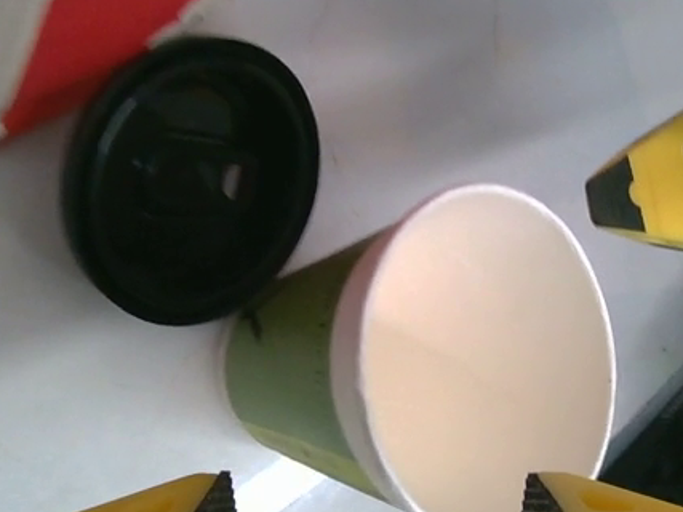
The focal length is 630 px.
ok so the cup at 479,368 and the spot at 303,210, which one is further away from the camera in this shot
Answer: The spot at 303,210
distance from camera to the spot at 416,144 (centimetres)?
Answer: ~29.1 centimetres
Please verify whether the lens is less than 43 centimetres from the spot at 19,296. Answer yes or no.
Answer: Yes
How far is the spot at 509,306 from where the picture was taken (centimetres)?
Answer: ~18.4 centimetres
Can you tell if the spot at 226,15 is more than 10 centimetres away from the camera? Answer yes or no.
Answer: Yes
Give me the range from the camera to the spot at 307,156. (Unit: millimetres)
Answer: ~218 millimetres
